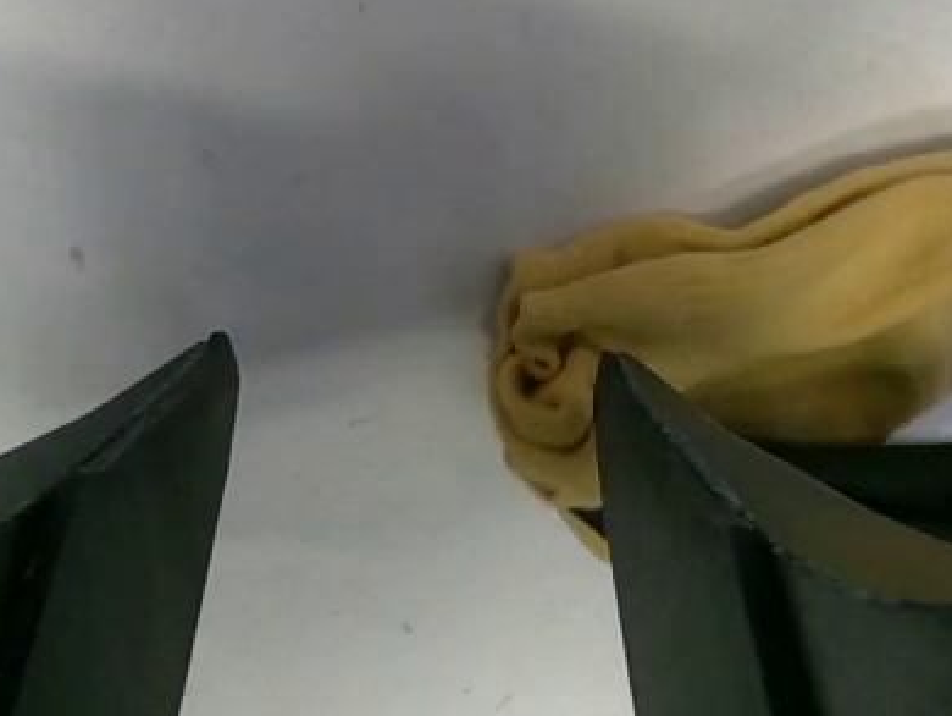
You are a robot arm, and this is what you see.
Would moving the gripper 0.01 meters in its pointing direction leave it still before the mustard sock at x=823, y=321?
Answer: Yes.
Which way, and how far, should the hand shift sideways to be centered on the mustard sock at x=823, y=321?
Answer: Right 7.4 centimeters.
